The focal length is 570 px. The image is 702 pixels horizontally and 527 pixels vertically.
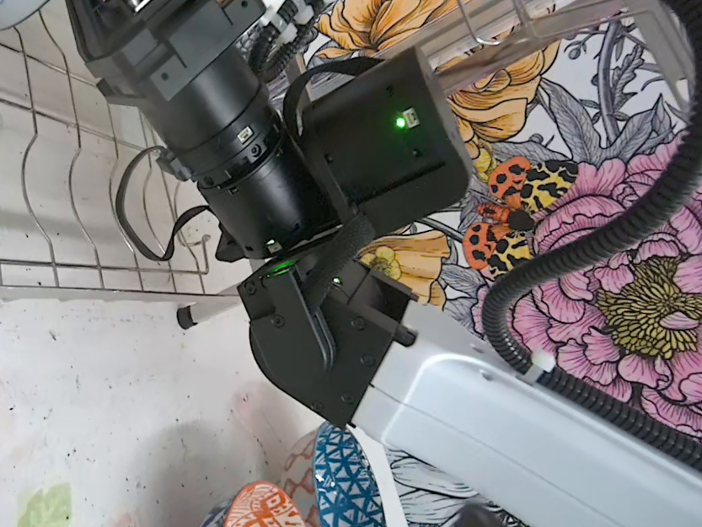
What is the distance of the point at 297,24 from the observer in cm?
28.8

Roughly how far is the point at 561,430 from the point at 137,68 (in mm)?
241

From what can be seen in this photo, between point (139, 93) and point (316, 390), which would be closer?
point (139, 93)

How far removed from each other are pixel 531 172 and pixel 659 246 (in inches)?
5.68

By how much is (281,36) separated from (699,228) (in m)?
0.589

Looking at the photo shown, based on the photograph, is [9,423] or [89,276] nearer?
[9,423]

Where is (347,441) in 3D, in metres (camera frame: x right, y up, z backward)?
(-0.010, -0.139, -0.513)

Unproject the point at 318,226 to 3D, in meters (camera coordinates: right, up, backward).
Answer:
(-0.020, 0.019, -0.304)

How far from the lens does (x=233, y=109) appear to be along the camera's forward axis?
259 mm

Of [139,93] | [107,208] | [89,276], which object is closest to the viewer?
[139,93]

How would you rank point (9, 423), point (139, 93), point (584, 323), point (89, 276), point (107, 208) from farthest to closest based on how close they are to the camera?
point (584, 323)
point (107, 208)
point (89, 276)
point (9, 423)
point (139, 93)

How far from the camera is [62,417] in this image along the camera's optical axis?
0.294 m

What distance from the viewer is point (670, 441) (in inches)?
12.18

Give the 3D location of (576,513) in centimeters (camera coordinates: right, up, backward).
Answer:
(9.2, -10.3, -30.5)

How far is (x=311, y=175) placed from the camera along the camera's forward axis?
0.284 m

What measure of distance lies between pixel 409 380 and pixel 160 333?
0.632ft

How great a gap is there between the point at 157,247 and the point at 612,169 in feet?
1.801

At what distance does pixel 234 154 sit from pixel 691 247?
0.604 metres

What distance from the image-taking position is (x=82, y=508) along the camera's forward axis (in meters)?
0.290

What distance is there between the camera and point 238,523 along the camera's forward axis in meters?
0.378

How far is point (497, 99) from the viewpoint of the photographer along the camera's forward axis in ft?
2.625

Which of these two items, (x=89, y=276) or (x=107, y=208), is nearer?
(x=89, y=276)

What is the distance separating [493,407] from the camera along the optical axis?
30.1cm
